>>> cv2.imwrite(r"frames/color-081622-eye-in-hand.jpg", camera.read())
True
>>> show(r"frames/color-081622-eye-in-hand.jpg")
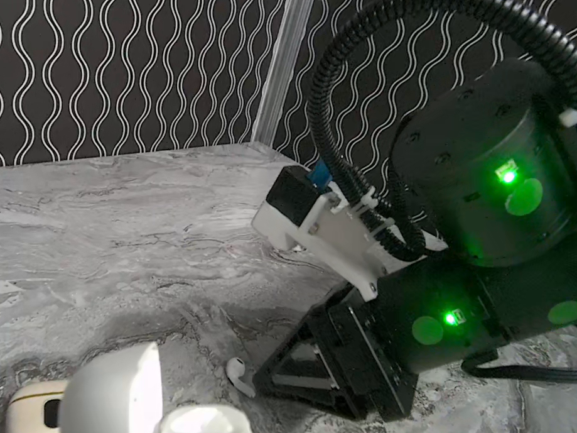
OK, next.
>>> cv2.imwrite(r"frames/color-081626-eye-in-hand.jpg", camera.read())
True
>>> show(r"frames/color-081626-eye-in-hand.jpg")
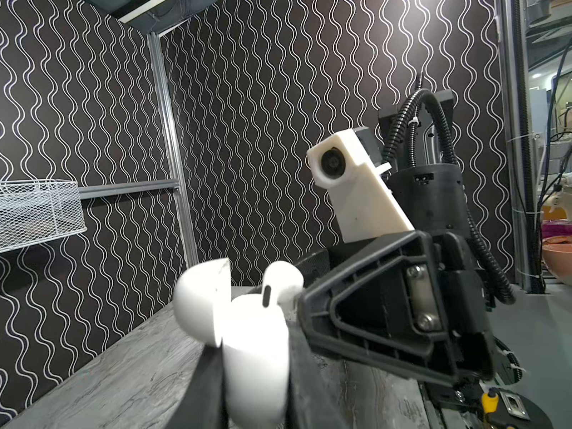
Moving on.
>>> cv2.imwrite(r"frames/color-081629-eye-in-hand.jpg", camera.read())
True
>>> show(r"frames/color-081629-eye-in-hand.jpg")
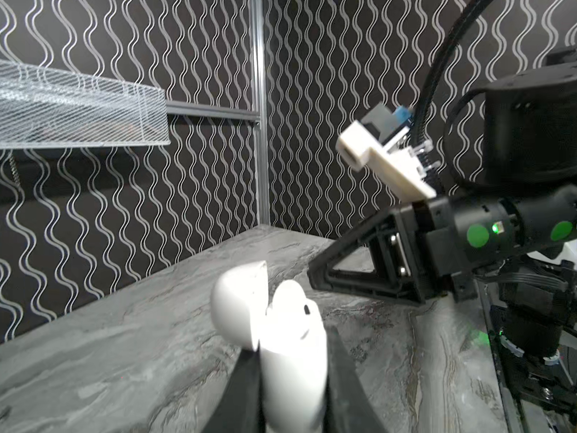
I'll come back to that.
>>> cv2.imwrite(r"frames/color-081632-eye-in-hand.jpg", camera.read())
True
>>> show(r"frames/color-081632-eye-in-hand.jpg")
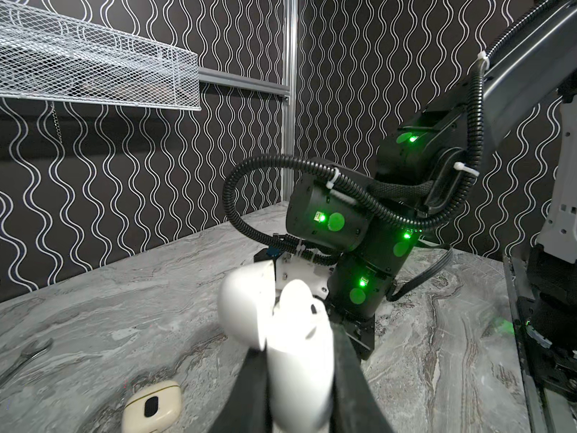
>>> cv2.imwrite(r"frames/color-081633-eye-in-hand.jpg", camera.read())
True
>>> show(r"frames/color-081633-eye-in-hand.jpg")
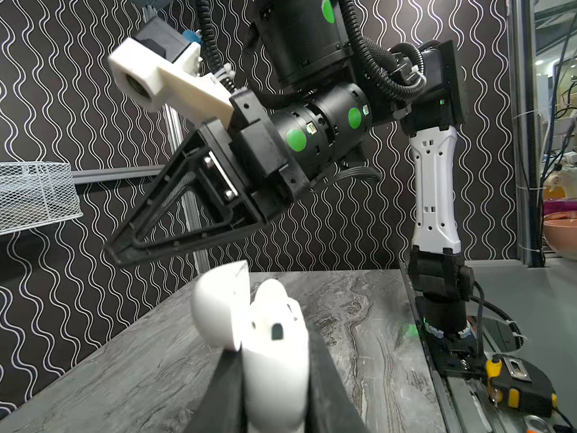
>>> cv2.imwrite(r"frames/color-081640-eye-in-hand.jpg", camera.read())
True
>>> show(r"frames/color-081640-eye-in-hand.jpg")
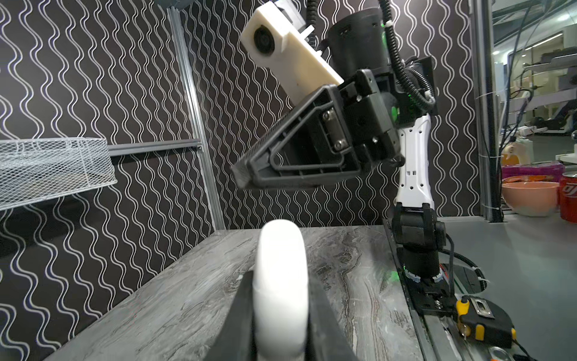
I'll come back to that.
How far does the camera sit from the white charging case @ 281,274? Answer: about 0.070 m
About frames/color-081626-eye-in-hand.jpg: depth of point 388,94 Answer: about 0.673 m
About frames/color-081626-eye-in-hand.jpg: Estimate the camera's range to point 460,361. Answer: about 0.135 m
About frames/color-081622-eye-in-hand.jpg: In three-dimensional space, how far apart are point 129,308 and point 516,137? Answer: about 0.312 m
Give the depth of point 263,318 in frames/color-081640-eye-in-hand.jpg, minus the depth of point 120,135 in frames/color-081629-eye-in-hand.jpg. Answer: -0.391 m
